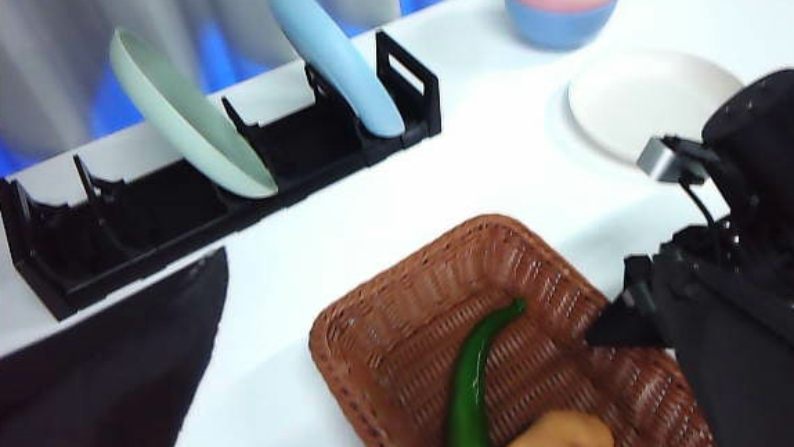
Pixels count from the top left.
In the approach direction, what's the distance between the fingertips and the tan potato located at (566, 440)?
18.1 centimetres.
Identify whether the tan potato located at (566, 440) is left or right of the gripper in the image.
Right.
